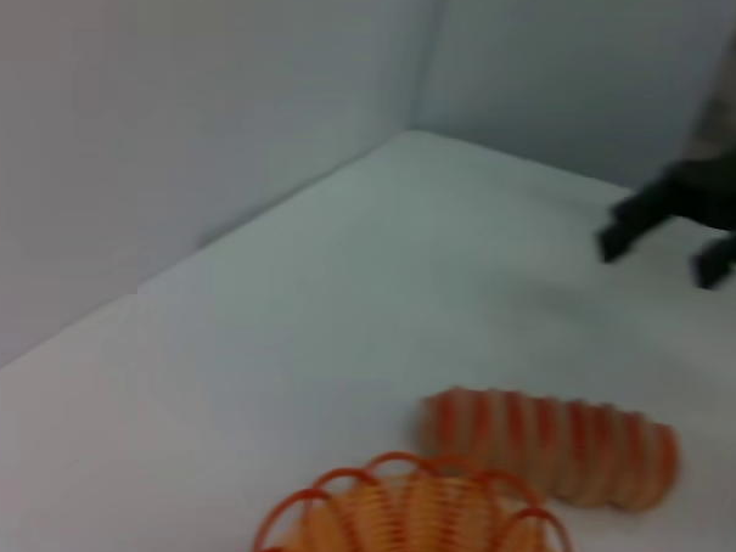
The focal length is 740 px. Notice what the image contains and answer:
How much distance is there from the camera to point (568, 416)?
397 millimetres

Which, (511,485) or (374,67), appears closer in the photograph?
(511,485)

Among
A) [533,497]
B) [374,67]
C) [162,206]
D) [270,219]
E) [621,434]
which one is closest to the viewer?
[533,497]

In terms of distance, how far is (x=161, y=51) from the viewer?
460 millimetres

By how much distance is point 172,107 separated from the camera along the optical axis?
487 millimetres

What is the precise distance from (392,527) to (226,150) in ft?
1.081

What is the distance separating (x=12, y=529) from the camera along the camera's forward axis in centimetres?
34.4

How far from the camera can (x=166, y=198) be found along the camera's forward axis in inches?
20.36

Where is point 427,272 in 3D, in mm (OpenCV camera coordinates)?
(47, -2, 587)

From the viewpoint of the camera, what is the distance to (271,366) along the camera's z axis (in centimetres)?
46.5

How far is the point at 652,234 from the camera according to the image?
697 millimetres

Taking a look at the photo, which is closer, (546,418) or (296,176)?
(546,418)

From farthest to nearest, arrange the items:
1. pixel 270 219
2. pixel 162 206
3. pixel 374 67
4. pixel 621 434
pixel 374 67
pixel 270 219
pixel 162 206
pixel 621 434

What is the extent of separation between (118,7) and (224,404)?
0.761 ft

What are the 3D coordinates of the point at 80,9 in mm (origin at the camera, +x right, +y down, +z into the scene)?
(-152, -141, 395)

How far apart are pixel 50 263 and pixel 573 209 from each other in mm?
483

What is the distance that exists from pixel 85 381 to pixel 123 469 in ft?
0.252

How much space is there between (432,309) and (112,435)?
0.790 ft

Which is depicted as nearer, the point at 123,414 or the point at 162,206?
the point at 123,414

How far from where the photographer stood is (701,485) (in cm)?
41.9

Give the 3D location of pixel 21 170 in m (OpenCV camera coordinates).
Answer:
(-0.185, -0.056, 0.399)

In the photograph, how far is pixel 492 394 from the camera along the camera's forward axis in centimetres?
41.0

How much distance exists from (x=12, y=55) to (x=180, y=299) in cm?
20.0
